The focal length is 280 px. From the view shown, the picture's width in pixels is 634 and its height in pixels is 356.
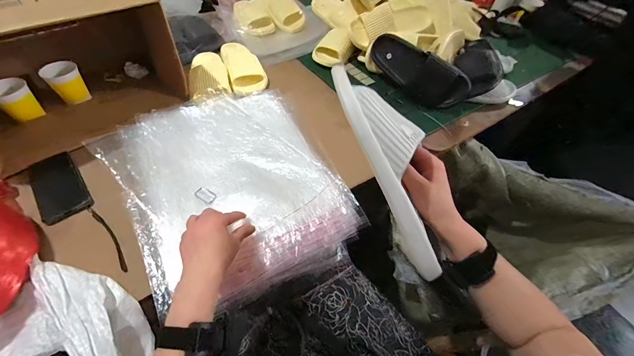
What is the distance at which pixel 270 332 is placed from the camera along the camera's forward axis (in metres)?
0.517

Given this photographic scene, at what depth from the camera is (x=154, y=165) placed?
1.808 feet

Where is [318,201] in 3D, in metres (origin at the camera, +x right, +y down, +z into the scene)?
(0.002, 0.044, 0.534)

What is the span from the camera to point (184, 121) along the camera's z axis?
24.32 inches

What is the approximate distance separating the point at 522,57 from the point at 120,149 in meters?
1.553

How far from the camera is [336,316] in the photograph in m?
0.518

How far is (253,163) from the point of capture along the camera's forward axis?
1.913 ft

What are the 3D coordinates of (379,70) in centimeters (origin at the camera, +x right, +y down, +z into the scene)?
(18.8, -32.3, 84.4)

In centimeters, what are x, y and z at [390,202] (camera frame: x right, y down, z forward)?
(8.2, 2.7, 31.3)

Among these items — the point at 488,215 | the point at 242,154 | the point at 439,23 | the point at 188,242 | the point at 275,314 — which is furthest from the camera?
the point at 439,23

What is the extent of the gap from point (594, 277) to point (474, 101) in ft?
1.683

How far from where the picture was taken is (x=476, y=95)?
31.46 inches

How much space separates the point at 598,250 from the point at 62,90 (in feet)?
4.187

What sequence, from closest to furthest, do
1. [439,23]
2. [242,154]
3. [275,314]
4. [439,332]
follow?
[275,314]
[242,154]
[439,332]
[439,23]

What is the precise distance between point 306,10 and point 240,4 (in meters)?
0.248

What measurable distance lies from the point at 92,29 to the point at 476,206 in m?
1.180

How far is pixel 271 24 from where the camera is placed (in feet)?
3.283

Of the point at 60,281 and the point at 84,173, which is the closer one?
the point at 60,281

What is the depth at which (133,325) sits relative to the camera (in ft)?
1.376

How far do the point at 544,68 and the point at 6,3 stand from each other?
1668 millimetres

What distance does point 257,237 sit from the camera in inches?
18.89

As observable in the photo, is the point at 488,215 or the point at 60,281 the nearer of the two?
the point at 60,281

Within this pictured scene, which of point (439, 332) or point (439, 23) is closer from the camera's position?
point (439, 332)
